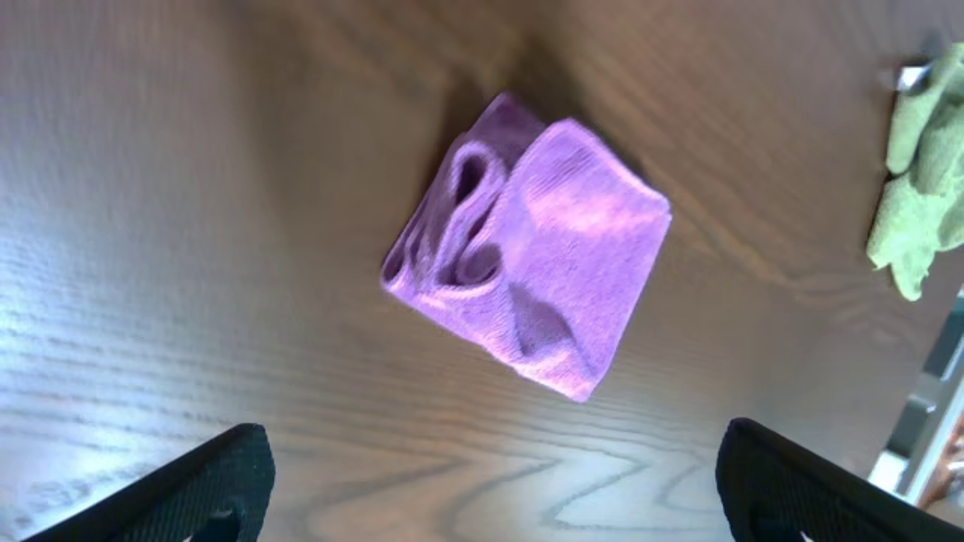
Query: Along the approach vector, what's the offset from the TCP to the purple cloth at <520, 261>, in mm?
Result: 135mm
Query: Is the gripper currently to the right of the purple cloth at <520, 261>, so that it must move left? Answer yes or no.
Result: no
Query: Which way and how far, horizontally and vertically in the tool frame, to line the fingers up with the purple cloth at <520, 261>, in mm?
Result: 16mm to the right, 23mm down
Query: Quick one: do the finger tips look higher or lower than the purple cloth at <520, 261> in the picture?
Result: lower
